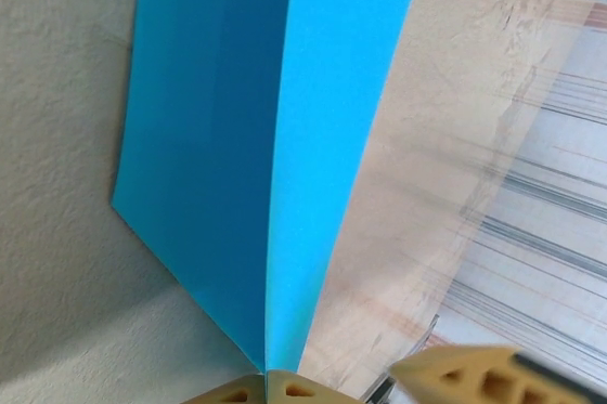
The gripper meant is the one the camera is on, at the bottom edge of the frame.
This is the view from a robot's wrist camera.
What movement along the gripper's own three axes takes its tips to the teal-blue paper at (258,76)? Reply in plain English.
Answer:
You'd move 0.1 cm left, 6.6 cm up and 0.3 cm back.
